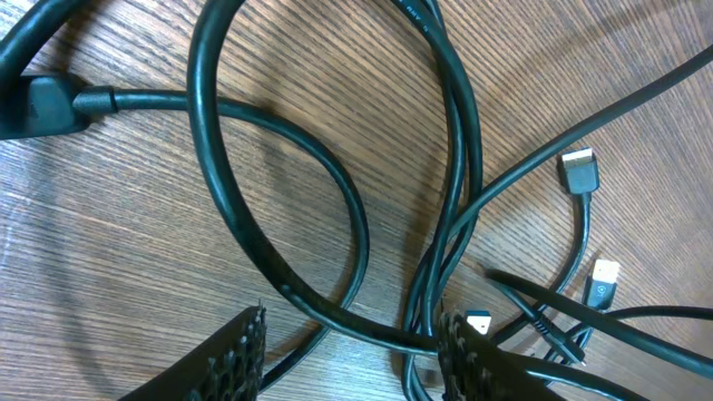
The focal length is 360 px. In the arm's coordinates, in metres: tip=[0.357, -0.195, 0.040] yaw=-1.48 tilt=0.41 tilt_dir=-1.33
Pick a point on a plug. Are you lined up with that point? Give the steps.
Plug: pixel (38, 113)
Going straight down, the gripper lands at: (353, 329)
Gap right in the picture ≈ -0.067 m
Gap up in the picture ≈ 0.052 m
Picture right, in the arm's axes = (cos(yaw), sin(yaw)) = (cos(-1.48), sin(-1.48)) = (0.091, -0.996)
Picture up, in the arm's axes = (-sin(yaw), cos(yaw)) = (0.996, 0.091)
Move = gap right × picture right + gap up × picture up = -0.067 × (0.091, -0.996) + 0.052 × (0.996, 0.091) = (0.046, 0.071) m
Goal = tip + move = (0.357, -0.195) + (0.046, 0.071) = (0.403, -0.124) m
Distance to move = √(0.046² + 0.071²) = 0.085 m
Lined up (within 0.02 m)? 0.085 ≥ 0.02, so no
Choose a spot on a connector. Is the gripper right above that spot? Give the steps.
Connector: pixel (577, 167)
Going straight down, the gripper lands at: (353, 329)
Gap right in the picture ≈ 0.132 m
Gap up in the picture ≈ 0.017 m
Picture right, in the arm's axes = (cos(yaw), sin(yaw)) = (cos(-1.48), sin(-1.48)) = (0.091, -0.996)
Picture up, in the arm's axes = (-sin(yaw), cos(yaw)) = (0.996, 0.091)
Move = gap right × picture right + gap up × picture up = 0.132 × (0.091, -0.996) + 0.017 × (0.996, 0.091) = (0.029, -0.130) m
Goal = tip + move = (0.357, -0.195) + (0.029, -0.130) = (0.386, -0.325) m
Distance to move = √(0.029² + (-0.130)²) = 0.133 m
Lined up (within 0.02 m)? 0.133 ≥ 0.02, so no
